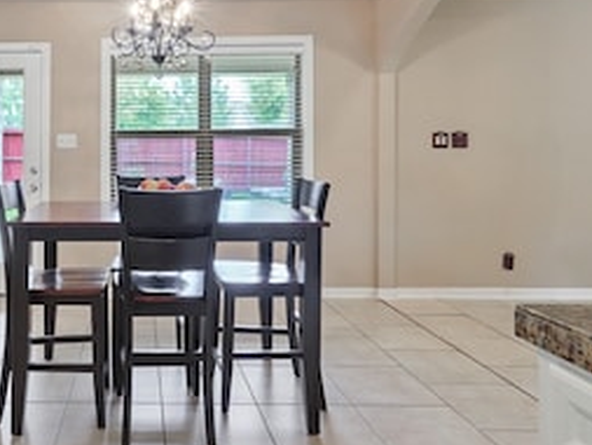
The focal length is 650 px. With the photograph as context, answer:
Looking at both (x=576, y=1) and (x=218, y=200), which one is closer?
(x=218, y=200)

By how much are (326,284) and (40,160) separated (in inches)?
95.3

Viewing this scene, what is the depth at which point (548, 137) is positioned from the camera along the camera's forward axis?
546 cm

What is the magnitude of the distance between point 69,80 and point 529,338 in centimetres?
417

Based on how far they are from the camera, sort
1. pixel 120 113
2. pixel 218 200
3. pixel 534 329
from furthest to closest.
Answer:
1. pixel 120 113
2. pixel 218 200
3. pixel 534 329

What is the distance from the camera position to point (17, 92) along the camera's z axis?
15.2 feet

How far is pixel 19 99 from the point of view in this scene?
4641 millimetres

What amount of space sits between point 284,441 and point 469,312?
2.65 m

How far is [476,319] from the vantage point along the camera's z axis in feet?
16.2

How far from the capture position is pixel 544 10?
5.33 meters

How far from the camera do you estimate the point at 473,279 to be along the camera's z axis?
5.54 meters

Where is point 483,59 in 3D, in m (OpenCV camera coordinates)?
(1.36, -1.27, 5.32)

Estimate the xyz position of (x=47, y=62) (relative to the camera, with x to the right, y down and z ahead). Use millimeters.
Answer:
(-1910, -1235, 4607)

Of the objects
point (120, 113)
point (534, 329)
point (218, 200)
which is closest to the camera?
point (534, 329)

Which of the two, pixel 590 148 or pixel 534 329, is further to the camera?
pixel 590 148

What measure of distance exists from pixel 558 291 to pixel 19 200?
4.16 m

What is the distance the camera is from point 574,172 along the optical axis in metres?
5.53

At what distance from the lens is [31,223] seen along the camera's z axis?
8.34 feet

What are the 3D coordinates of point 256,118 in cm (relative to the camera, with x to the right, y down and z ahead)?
(-34, -83, 511)

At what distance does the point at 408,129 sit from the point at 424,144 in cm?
16

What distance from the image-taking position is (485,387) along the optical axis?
364cm

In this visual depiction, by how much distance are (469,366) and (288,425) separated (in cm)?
136

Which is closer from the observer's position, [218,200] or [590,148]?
[218,200]
